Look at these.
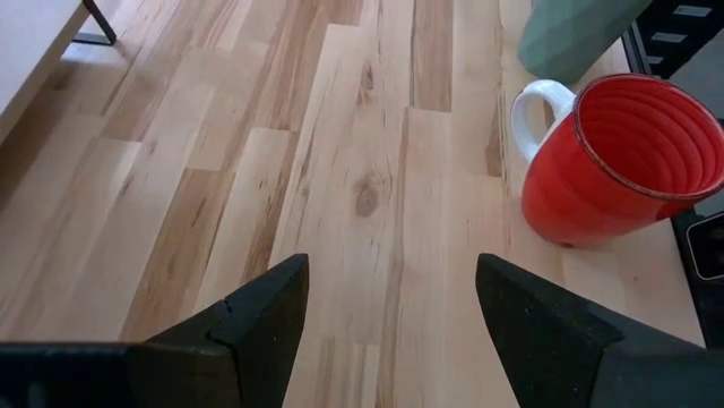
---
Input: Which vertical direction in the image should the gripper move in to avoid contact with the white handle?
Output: down
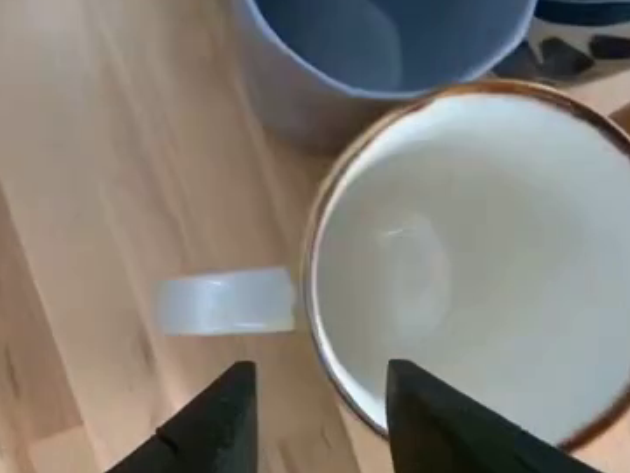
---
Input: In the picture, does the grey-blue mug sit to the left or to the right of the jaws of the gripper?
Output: right
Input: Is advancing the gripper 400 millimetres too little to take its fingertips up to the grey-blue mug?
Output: nope
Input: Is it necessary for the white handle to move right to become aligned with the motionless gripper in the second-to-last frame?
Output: nope
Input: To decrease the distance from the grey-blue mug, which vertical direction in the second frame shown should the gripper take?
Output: up
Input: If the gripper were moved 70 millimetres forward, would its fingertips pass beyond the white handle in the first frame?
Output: nope
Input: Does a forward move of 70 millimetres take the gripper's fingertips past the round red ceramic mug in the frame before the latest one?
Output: nope
